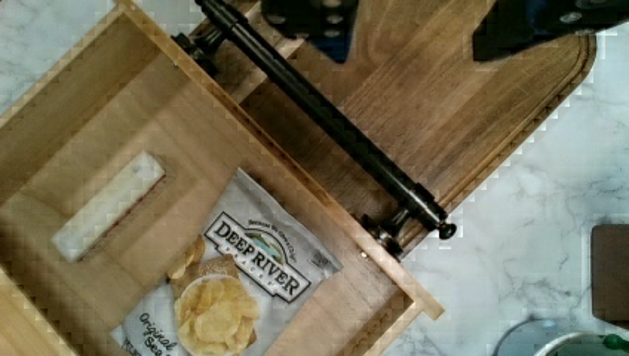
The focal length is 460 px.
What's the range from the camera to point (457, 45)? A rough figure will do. The estimated depth of point (457, 45) from the camera is 457 millimetres.
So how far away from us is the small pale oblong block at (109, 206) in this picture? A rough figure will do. From the lens, the small pale oblong block at (109, 206) is about 408 millimetres away.
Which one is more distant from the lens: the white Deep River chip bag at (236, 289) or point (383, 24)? Comparing the white Deep River chip bag at (236, 289) with point (383, 24), the object at greater depth is point (383, 24).
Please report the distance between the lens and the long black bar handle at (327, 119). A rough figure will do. Seen from the camera, the long black bar handle at (327, 119) lies at a depth of 386 millimetres.
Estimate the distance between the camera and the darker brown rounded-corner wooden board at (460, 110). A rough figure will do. The darker brown rounded-corner wooden board at (460, 110) lies at roughly 450 millimetres from the camera.
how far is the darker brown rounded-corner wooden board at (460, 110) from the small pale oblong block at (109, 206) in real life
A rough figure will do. The vector from the small pale oblong block at (109, 206) to the darker brown rounded-corner wooden board at (460, 110) has a length of 340 millimetres.
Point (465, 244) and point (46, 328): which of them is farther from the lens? As for point (465, 244) and point (46, 328), the farther away is point (465, 244).
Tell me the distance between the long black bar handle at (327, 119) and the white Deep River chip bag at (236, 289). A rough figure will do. Going straight from the long black bar handle at (327, 119) to the white Deep River chip bag at (236, 289) covers 164 millimetres.
